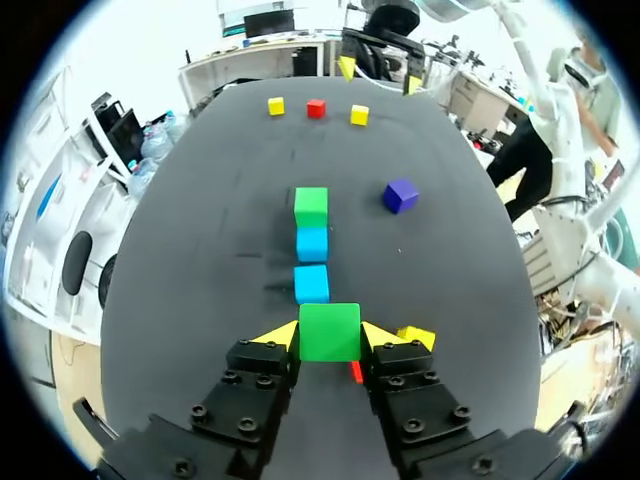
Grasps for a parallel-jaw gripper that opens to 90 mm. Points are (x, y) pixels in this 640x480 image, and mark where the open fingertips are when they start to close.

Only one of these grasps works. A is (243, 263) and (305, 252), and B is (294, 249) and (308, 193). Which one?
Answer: B

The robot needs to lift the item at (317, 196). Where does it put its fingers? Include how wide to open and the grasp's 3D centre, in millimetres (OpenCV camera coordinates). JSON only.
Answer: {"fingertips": [[287, 228], [337, 227]], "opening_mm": 51, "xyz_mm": [-18, -17, 214]}

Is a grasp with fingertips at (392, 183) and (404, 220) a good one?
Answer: Yes

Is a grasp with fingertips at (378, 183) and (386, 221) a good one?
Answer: No

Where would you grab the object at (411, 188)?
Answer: [[378, 183], [416, 219]]

